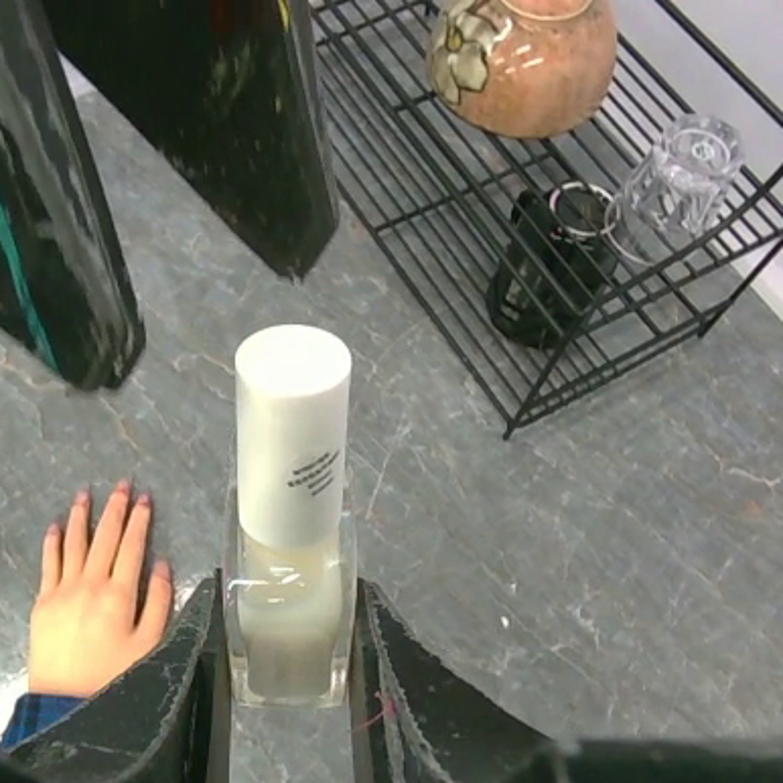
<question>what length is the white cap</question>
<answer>1.3 inches</answer>
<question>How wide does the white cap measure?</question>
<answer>0.6 inches</answer>
